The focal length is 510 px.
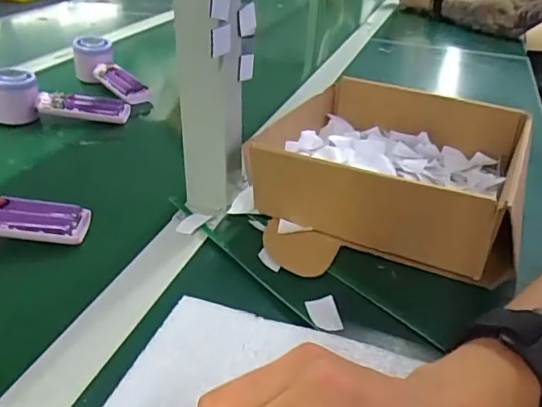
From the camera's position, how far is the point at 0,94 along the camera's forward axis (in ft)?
2.00

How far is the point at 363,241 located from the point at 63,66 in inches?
25.28

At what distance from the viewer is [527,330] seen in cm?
26.1

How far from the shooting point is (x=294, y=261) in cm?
40.5

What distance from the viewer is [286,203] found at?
42.9 cm

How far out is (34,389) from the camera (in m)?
0.30

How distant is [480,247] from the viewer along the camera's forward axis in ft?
1.23

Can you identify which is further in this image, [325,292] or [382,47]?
[382,47]

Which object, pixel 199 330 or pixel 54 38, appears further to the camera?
pixel 54 38

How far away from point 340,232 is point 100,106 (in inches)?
14.54

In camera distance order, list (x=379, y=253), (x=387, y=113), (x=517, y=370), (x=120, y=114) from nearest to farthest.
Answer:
(x=517, y=370) < (x=379, y=253) < (x=387, y=113) < (x=120, y=114)

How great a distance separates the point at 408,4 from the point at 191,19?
43.83 inches

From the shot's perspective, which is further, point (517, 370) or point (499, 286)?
point (499, 286)

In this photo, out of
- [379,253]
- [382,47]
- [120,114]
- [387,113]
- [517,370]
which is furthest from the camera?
[382,47]

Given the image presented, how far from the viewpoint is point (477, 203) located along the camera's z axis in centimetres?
36.1

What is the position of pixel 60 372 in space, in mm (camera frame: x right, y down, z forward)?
(-128, 103, 314)

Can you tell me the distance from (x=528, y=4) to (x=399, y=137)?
71.1 centimetres

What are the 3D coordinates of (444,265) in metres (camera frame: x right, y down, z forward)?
(0.134, 0.048, 0.398)

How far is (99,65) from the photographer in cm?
73.7

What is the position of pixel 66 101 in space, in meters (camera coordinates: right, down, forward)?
(-0.251, -0.126, 0.634)

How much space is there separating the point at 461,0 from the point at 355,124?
2.411 ft

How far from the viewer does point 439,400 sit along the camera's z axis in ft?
0.75

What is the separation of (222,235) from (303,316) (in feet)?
0.39
